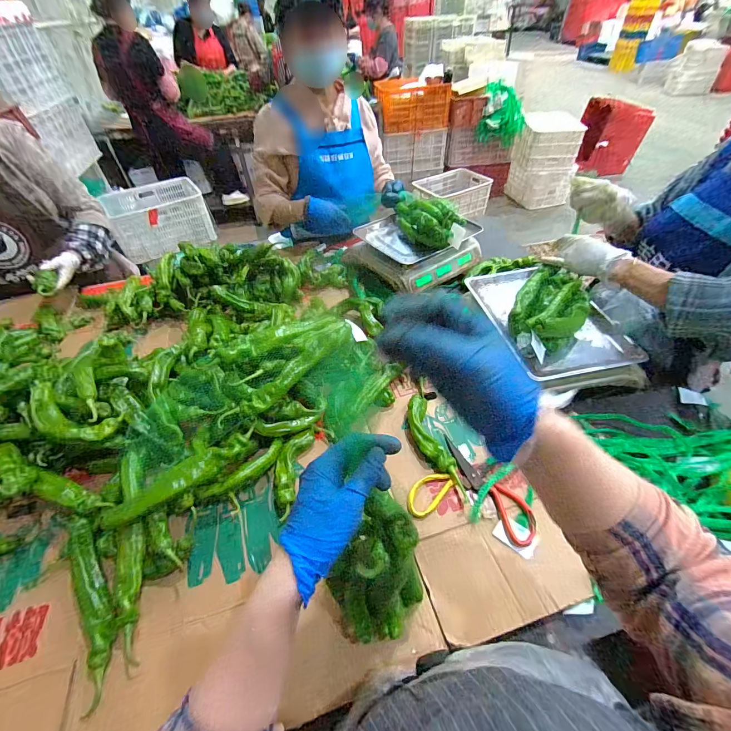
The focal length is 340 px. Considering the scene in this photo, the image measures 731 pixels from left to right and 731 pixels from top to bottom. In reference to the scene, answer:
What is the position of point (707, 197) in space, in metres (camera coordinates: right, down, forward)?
(0.692, -0.341, 0.683)

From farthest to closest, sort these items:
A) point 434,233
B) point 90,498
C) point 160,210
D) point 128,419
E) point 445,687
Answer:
1. point 160,210
2. point 434,233
3. point 128,419
4. point 90,498
5. point 445,687

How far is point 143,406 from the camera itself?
63.2 cm

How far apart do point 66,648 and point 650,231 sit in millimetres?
1343

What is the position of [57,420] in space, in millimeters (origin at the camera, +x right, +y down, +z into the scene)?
(-536, 95, 587)

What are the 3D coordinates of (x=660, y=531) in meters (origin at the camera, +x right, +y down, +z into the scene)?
(0.234, 0.131, 0.267)

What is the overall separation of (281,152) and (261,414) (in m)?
0.84

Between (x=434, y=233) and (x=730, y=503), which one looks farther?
(x=434, y=233)

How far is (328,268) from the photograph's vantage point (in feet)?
3.49

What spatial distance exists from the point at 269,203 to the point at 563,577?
47.10 inches

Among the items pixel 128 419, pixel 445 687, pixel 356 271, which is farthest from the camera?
pixel 356 271

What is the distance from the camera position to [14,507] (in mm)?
637

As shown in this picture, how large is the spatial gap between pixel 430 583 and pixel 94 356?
2.499ft

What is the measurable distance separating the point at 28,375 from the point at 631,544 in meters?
0.99

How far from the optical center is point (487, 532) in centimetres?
56.0

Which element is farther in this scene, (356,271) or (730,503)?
(356,271)

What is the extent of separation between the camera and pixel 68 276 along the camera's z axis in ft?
3.40

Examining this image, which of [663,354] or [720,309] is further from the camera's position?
[663,354]

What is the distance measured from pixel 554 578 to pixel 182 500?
58.7 centimetres

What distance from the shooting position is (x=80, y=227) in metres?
1.08

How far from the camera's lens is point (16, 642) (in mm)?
504

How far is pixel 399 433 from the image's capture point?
2.255 feet

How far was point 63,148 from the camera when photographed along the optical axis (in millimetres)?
1990
